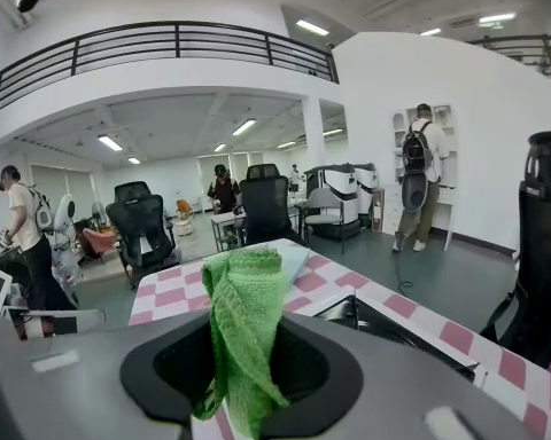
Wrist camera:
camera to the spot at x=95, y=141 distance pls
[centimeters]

It's about 254.0 cm away.

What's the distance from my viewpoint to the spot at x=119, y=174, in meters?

The depth is 3.995 m.

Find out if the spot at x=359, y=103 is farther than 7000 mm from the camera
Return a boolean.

False

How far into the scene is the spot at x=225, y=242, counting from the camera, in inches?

I'd say 100.8 in.

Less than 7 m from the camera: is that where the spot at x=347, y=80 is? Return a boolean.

True

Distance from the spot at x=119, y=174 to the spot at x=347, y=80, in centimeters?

About 647.3 cm apart.

